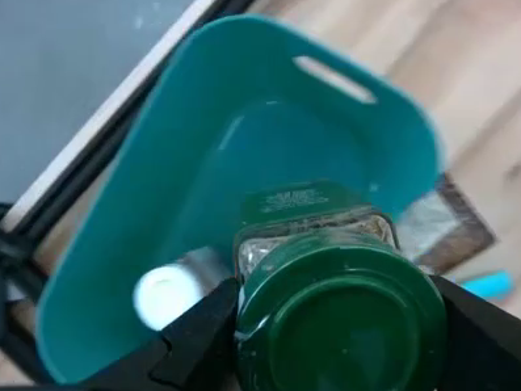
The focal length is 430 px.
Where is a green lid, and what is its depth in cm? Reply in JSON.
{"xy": [341, 333], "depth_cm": 8.6}
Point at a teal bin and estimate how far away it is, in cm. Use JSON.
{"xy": [268, 114], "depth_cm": 38.2}
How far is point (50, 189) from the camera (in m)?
0.39
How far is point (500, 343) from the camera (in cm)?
7.0
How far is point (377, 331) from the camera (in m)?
0.09
